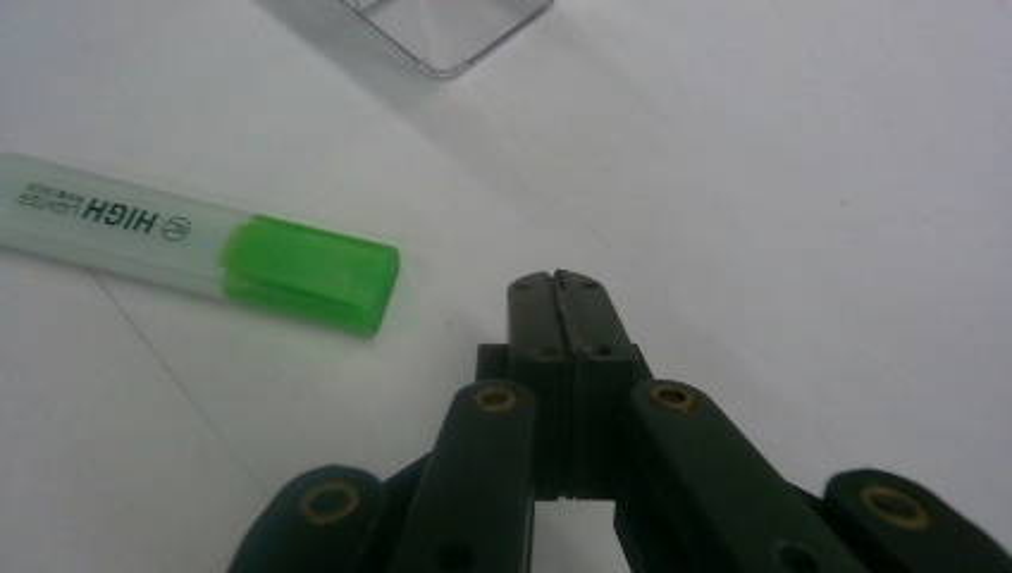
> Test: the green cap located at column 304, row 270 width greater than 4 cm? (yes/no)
no
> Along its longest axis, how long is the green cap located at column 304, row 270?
4.3 cm
